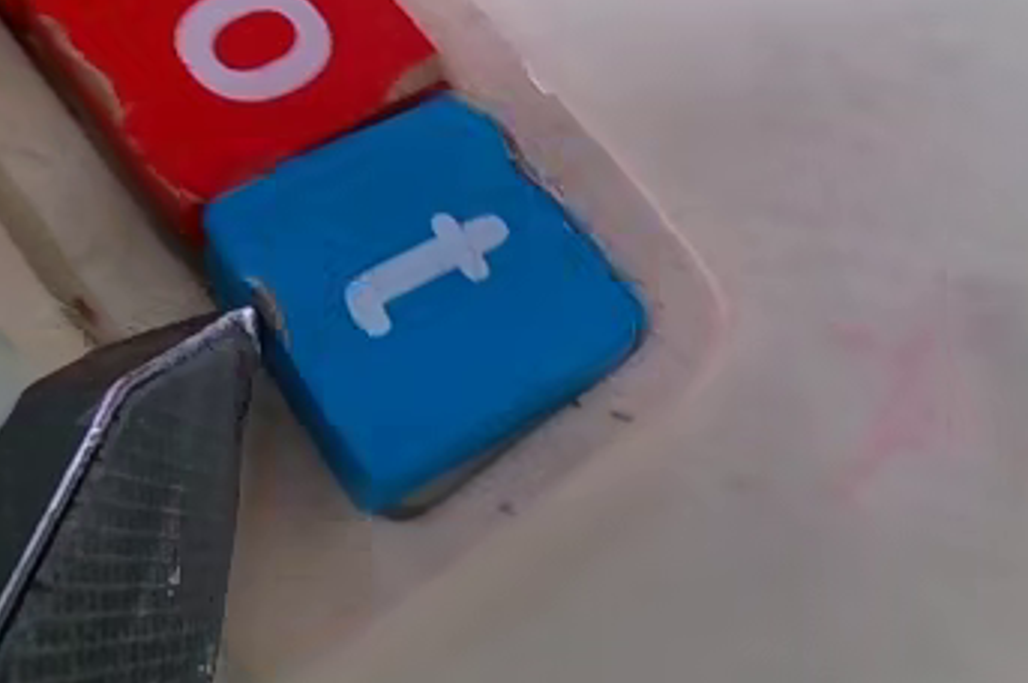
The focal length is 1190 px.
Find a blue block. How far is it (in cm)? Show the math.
Position in the image: (439, 304)
Endpoints: (321, 146), (520, 431)
Size in pixels = √((520 − 321)² + (431 − 146)²) = 348 px
Physical size ≈ 3.2 cm
Depth = focal length × physical size / size in pixels = 1190 × 3.2 / 348 = 10.9 cm
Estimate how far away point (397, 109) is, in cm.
11.4
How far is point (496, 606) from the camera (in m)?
0.107
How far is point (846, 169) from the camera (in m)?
0.131
